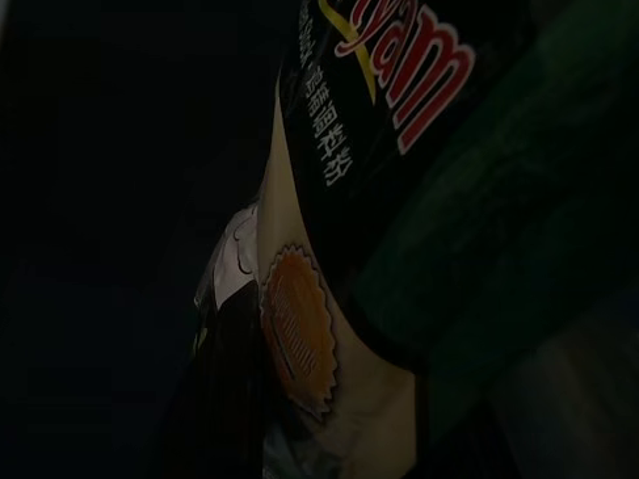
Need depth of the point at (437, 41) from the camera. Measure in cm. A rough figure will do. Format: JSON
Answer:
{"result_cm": 7}
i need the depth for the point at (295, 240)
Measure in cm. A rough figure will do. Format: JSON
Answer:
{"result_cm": 8}
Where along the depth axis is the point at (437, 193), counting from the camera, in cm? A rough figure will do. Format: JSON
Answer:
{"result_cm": 6}
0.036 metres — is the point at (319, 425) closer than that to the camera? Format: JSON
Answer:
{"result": false}
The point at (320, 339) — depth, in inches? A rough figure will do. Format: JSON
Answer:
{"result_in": 3}
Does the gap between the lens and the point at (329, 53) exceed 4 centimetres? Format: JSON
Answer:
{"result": true}
